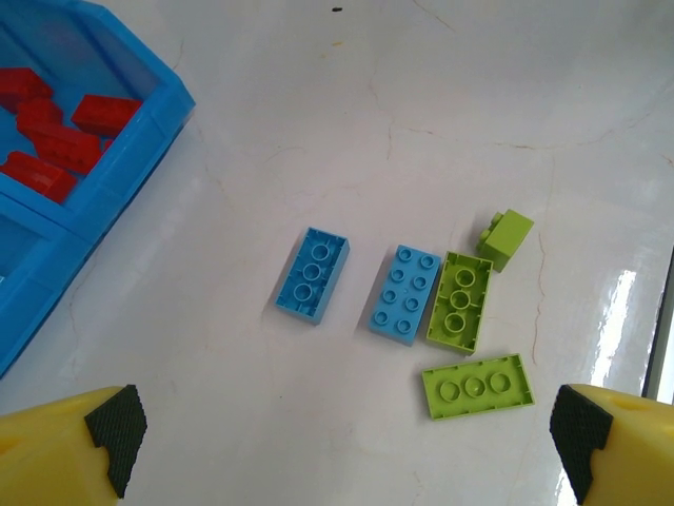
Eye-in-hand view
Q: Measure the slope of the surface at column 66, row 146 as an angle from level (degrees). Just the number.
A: 33
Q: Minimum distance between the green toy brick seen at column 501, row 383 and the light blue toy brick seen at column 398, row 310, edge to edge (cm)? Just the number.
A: 2.0
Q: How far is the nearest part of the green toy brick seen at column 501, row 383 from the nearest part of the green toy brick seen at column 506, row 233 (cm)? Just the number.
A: 5.6
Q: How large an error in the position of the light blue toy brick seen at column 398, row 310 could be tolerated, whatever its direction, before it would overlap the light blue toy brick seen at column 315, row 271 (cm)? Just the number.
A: 3.2
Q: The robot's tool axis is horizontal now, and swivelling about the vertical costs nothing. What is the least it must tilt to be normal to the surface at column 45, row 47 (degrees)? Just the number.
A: 3
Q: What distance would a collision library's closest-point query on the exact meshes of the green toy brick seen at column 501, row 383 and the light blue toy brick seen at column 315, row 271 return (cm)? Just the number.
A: 7.6
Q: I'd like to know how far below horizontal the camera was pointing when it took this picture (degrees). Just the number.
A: 66
